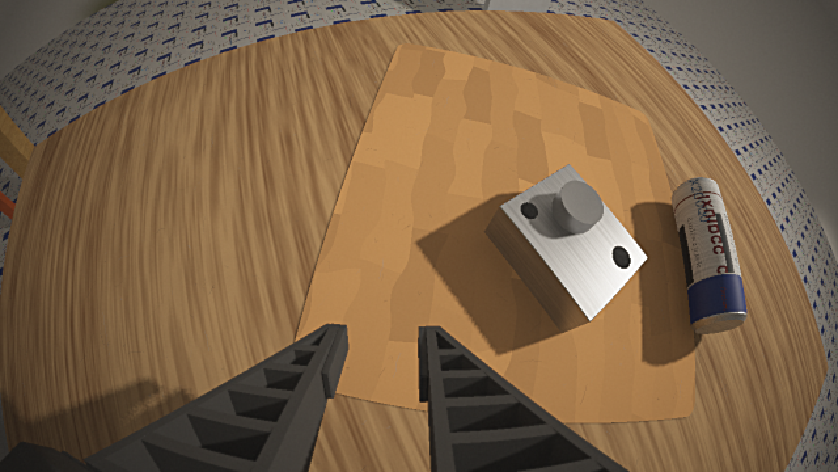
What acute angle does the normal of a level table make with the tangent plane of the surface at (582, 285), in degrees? 90°
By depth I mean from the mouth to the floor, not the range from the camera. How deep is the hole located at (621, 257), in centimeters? 1 cm
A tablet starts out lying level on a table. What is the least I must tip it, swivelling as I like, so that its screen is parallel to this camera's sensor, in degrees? 27°
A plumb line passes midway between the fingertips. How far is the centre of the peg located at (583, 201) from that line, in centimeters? 15 cm
